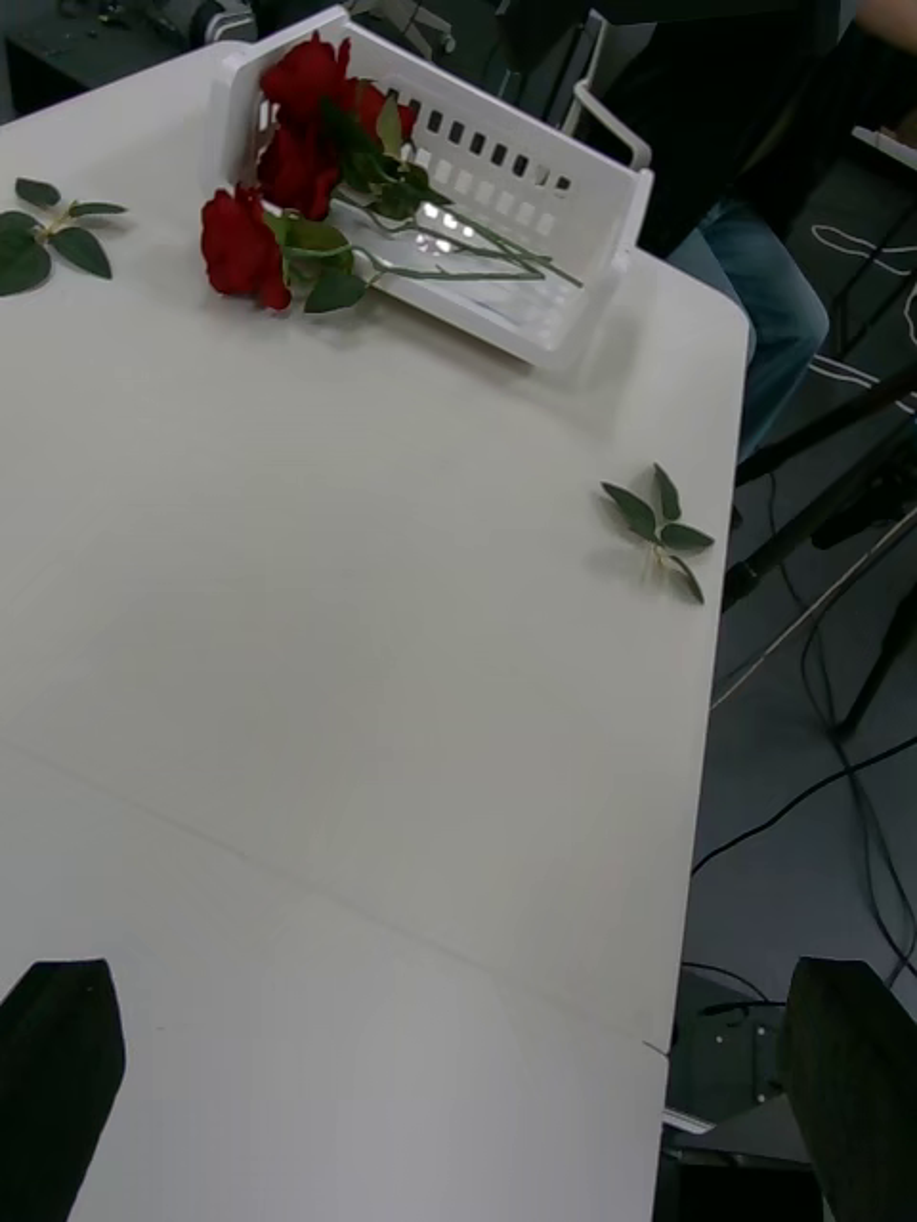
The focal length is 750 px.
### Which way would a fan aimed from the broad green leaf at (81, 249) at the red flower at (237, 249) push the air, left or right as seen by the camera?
right

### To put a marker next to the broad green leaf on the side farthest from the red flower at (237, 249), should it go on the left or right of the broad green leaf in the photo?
left

